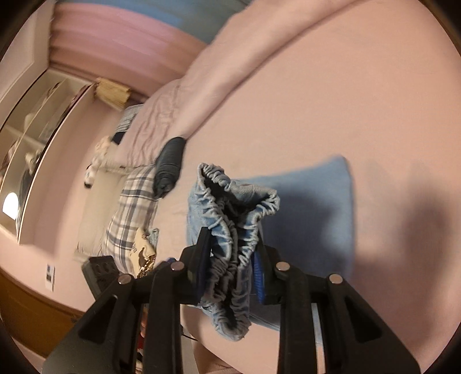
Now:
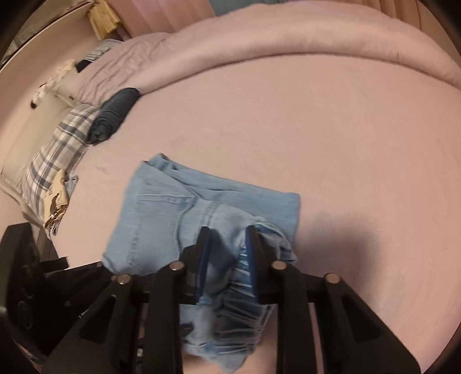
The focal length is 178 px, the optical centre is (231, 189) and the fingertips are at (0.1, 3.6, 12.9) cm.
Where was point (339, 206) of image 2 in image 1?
[382, 153]
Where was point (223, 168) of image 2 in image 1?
[280, 166]
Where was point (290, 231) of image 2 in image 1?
[346, 196]
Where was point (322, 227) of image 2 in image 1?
[377, 177]
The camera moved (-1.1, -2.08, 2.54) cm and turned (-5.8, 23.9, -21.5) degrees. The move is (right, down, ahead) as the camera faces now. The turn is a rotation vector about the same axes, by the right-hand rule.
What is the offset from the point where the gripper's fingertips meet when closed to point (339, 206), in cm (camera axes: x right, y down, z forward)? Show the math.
In image 1: (382, 153)
Lens distortion: too large to triangulate
Depth ~ 14.1 cm
Right of the camera ~ 9.9 cm
Down from the camera ~ 1.6 cm
Offset = (right, down, depth) - fingertips = (9.9, 1.6, 14.1) - (0.1, 3.6, 12.9) = (9.8, -2.0, 1.2) cm
Between the fingers? no
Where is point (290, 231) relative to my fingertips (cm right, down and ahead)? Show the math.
In image 1: (346, 196)
Lens distortion: too large to triangulate
Depth ~ 14.4 cm
Right of the camera ~ 5.0 cm
Down from the camera ~ 3.6 cm
Offset = (right, down, depth) - fingertips = (5.0, 3.6, 14.4) - (0.1, 3.6, 12.9) = (4.9, 0.0, 1.5) cm
Between the fingers? maybe
